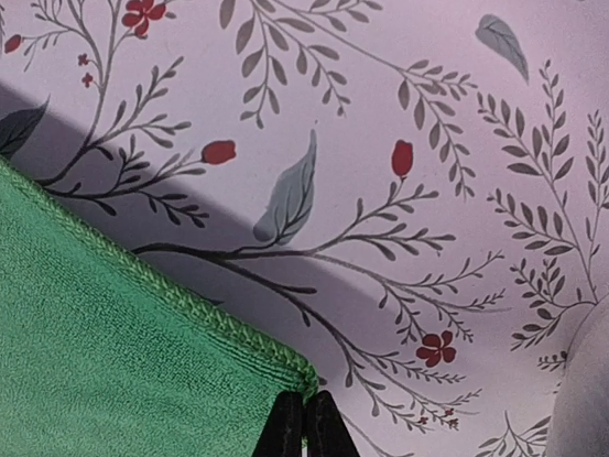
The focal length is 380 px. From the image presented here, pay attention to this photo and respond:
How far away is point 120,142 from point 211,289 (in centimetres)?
5.1

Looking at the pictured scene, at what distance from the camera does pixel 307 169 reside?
10.0 cm

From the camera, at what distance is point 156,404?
94mm

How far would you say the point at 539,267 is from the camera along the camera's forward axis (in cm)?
10.8

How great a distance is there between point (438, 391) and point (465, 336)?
2.3 cm

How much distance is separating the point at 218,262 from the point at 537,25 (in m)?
0.122

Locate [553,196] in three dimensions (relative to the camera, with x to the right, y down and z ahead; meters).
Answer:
(0.080, -0.010, 0.102)

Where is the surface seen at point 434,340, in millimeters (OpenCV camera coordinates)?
(42, 37, 114)

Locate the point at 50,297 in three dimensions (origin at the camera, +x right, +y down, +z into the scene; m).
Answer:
(-0.071, 0.020, 0.088)

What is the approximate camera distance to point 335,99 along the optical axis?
0.313 ft

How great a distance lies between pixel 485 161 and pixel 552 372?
0.304 ft

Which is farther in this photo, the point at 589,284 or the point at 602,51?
the point at 589,284

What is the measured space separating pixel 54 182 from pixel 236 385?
0.083m

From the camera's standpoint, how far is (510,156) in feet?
0.326

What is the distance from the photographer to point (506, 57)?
0.301ft

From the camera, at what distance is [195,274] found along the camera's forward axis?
10.8 cm

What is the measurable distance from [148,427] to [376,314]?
7.8 cm

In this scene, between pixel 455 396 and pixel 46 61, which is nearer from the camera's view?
pixel 46 61

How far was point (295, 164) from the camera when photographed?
10.0 cm

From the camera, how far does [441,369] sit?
11.7 centimetres

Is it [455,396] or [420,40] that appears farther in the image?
[455,396]
